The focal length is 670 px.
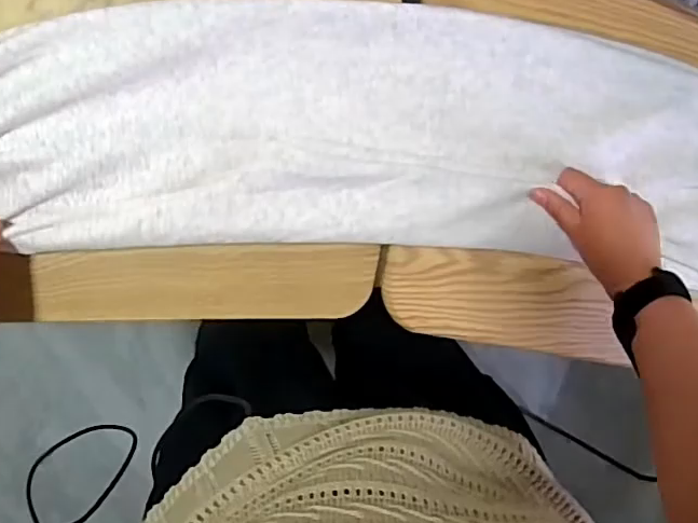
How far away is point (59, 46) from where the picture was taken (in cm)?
44.9

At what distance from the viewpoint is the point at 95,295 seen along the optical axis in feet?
1.742

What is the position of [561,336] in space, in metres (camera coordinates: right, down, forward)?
(0.189, 0.060, 0.562)

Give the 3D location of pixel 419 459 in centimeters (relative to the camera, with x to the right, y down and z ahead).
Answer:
(4.0, 10.4, 34.7)

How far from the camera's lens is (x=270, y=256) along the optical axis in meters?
0.544

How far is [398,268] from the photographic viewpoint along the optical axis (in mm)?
554

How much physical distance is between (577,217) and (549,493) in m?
0.220

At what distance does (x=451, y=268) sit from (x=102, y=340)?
95.9 centimetres

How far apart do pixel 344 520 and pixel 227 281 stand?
12.11 inches

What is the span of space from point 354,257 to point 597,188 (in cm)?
21.0

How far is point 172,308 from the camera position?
1.791ft

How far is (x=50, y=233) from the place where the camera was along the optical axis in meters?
0.478

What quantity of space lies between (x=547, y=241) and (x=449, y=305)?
10.1 cm

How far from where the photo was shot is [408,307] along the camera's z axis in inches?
22.00

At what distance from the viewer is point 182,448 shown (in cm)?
56.3

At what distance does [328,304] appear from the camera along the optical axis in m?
0.565

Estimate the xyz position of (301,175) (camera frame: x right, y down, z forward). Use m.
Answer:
(-0.034, -0.064, 0.493)
